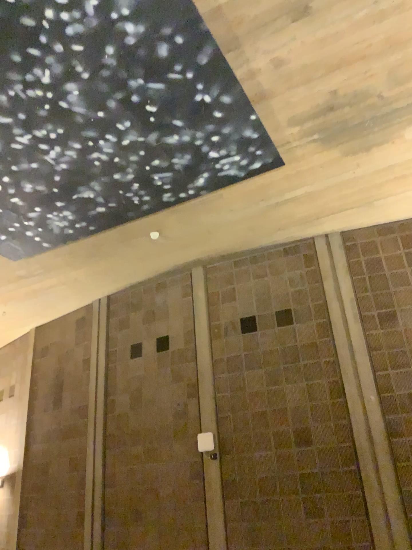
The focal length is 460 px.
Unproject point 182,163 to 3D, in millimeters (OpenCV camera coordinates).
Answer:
(-234, -1094, 4746)

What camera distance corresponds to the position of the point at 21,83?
12.0ft

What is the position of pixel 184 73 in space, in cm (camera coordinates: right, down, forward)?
(-16, -156, 366)

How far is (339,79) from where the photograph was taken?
3.90m

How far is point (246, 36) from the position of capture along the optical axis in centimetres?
349

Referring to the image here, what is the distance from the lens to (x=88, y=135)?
421 cm

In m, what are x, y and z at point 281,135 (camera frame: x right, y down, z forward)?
(0.74, -1.31, 4.49)

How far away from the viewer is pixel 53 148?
14.2ft

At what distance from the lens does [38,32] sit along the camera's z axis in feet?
10.7

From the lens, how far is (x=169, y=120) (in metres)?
4.11

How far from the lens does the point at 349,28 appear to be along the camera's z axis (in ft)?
11.4

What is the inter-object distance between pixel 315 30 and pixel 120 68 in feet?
4.98

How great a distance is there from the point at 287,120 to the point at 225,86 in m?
0.78

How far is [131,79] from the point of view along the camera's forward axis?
3680 mm
